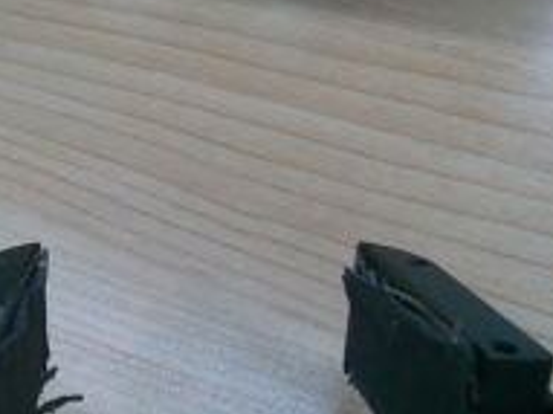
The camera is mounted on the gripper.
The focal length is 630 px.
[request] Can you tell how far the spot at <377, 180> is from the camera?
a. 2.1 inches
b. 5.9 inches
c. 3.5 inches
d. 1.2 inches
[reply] b
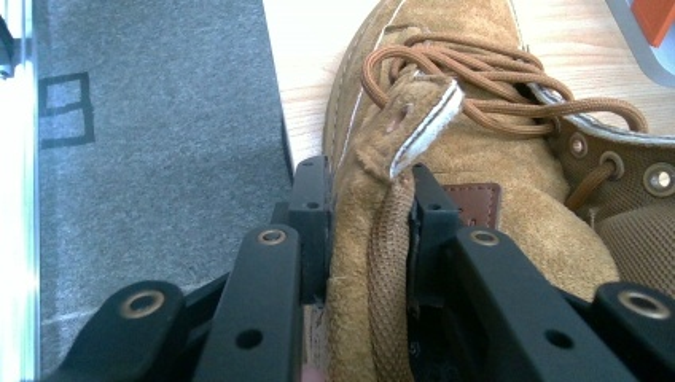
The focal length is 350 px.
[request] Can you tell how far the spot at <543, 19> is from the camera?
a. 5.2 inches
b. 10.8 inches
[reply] b
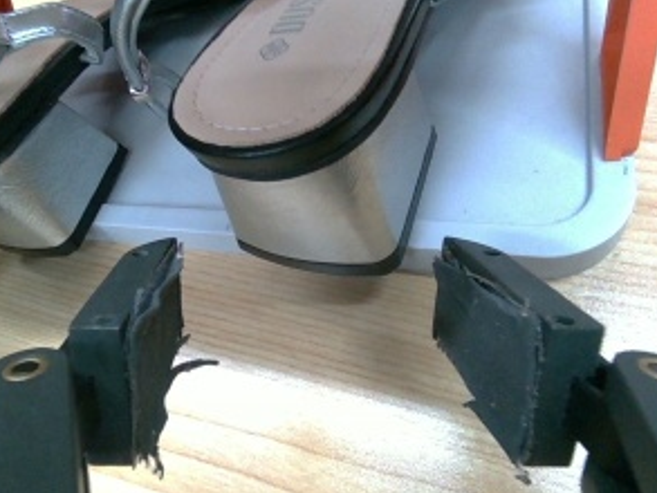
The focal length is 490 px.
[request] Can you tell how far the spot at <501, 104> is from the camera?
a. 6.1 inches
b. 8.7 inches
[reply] a
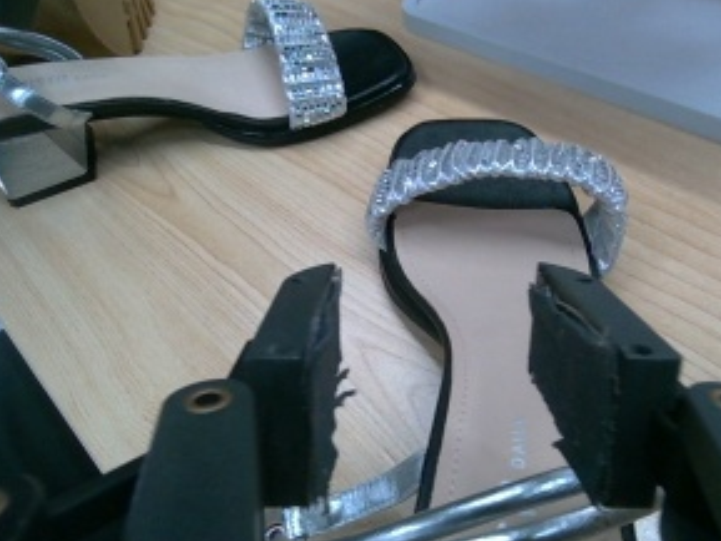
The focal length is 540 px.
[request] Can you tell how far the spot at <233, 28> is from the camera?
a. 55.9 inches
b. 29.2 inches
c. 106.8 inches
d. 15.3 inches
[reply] d
